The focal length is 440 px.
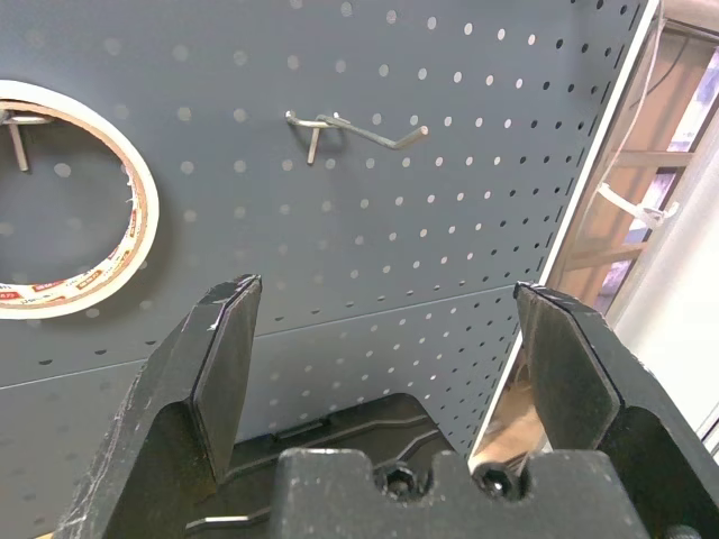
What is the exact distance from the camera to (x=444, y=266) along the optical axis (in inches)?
13.04

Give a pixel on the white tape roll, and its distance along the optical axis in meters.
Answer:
(84, 270), 0.209 meters

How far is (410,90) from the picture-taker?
25.4 centimetres

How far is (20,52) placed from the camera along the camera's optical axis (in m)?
0.169

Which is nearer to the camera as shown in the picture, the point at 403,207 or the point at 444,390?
the point at 403,207

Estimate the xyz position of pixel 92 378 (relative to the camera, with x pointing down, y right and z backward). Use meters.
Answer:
(0.061, -0.141, -0.240)

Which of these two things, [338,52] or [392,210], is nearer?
[338,52]

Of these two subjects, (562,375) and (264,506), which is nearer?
(562,375)

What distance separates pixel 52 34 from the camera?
0.562 feet

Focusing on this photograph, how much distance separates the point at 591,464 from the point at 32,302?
21.4 centimetres

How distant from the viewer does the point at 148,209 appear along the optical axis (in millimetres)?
202

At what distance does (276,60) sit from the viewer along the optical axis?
213 millimetres

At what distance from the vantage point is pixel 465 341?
1.250 feet

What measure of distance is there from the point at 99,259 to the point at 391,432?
231mm

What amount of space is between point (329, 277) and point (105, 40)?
6.64 inches

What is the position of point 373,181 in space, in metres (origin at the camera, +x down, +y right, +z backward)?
(-0.052, 0.013, -0.270)

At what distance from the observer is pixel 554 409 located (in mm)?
100

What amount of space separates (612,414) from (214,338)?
0.251 ft
